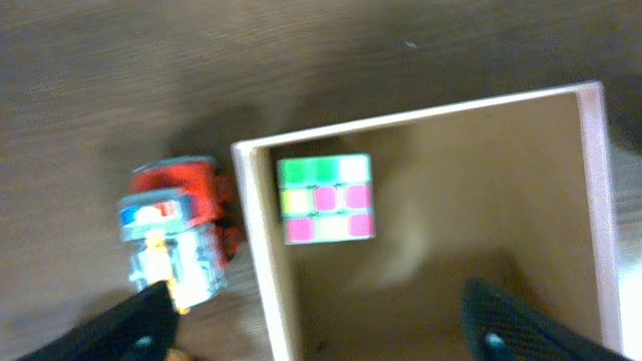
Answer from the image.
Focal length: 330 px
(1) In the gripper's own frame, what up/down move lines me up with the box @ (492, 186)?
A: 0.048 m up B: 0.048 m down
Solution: B: 0.048 m down
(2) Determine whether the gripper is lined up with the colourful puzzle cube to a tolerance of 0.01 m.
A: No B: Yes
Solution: A: No
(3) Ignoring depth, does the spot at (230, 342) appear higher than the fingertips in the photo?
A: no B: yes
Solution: A: no
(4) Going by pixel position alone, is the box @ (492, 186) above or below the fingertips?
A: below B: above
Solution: B: above
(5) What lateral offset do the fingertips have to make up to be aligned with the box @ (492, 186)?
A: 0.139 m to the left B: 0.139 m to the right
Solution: B: 0.139 m to the right
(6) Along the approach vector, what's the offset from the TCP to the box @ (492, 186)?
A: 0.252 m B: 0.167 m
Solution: B: 0.167 m
